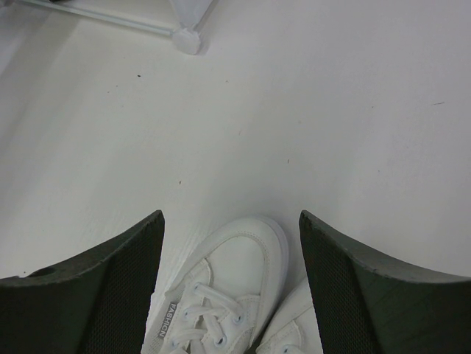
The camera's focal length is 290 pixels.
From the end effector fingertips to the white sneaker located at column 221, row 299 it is 9.3 cm.
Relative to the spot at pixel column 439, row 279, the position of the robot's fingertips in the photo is higher.
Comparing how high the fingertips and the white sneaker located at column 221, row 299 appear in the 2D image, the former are higher.
